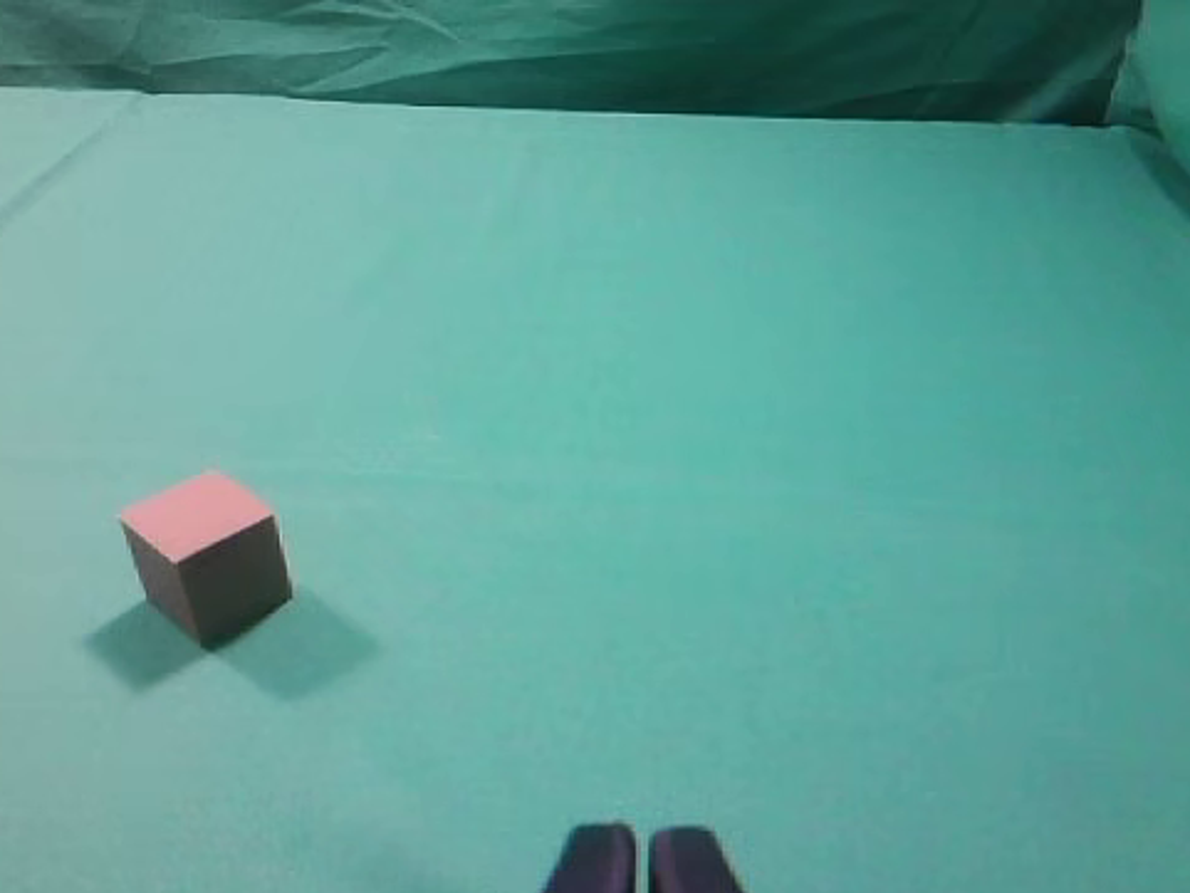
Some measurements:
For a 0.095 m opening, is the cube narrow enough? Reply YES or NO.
YES
